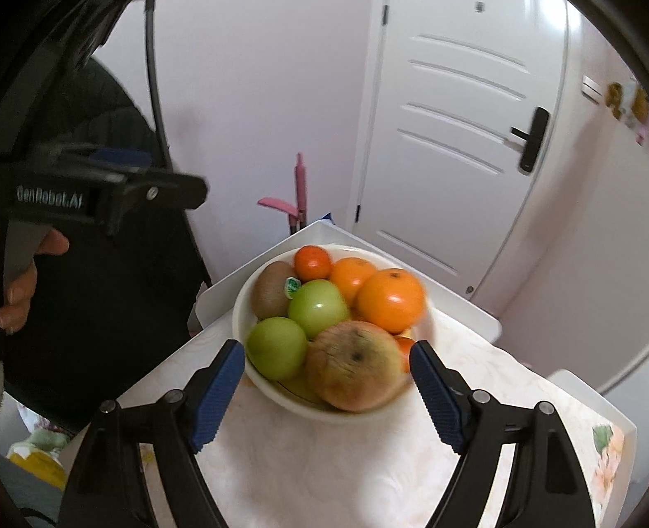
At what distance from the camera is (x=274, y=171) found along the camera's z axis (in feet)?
2.702

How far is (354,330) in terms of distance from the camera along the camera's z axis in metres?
0.172

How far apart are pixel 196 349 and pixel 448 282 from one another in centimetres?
123.4

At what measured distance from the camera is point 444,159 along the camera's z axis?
903mm

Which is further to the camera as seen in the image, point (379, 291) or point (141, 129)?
point (141, 129)

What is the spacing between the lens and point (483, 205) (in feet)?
2.913

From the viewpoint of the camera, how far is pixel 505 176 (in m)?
0.761

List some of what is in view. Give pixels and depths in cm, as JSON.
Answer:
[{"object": "bowl", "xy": [259, 383], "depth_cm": 16.9}, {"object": "brown pear", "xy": [353, 366], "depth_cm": 15.2}]

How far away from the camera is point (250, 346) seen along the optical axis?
0.183 m

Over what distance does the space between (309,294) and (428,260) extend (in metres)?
1.133

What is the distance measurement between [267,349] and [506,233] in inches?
42.46

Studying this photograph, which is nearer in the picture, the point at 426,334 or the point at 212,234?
the point at 426,334

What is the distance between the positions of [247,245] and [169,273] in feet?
1.479

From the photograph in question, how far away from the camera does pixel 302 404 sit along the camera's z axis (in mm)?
163

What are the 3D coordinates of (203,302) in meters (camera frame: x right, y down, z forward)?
(-0.121, 0.038, 0.232)

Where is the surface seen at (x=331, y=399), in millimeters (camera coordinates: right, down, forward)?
(4, 89, 151)

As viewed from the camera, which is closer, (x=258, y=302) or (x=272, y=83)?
(x=258, y=302)

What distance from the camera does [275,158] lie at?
79.3 cm
